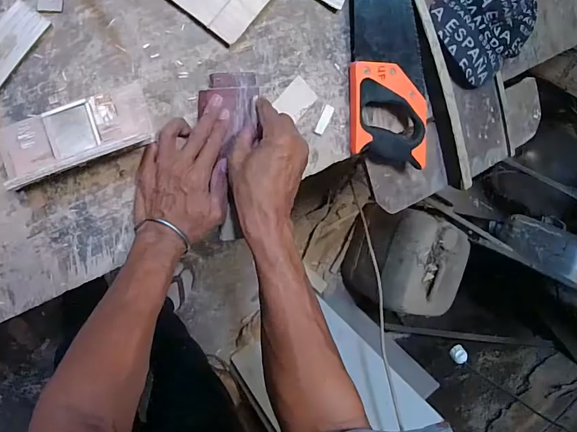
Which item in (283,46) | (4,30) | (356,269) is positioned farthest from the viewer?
(356,269)

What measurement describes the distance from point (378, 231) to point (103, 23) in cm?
99.3

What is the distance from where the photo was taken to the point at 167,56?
1.438 ft

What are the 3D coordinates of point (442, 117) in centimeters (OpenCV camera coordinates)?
(23.6, -14.5, 58.8)

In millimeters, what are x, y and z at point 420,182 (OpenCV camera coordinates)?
(210, -51, 637)

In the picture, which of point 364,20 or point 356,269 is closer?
point 364,20

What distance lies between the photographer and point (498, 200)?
1.245 meters

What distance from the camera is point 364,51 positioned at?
515mm

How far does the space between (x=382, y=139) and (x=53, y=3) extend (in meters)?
0.441

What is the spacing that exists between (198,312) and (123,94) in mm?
995

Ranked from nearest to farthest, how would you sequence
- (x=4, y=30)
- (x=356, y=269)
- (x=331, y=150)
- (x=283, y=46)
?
(x=4, y=30), (x=283, y=46), (x=331, y=150), (x=356, y=269)

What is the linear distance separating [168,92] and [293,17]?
0.188 m

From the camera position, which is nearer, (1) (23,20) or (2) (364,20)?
(1) (23,20)

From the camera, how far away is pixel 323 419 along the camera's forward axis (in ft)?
1.167

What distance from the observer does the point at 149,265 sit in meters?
0.396

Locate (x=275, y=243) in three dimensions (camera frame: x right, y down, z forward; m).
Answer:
(-0.012, 0.026, 0.400)

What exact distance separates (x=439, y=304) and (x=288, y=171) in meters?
0.975

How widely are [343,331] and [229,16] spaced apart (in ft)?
3.225

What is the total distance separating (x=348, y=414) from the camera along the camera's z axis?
1.173 ft

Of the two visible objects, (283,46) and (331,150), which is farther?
(331,150)

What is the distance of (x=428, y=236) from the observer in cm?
114.3

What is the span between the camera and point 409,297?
1141mm

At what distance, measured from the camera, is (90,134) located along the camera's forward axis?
1.314ft
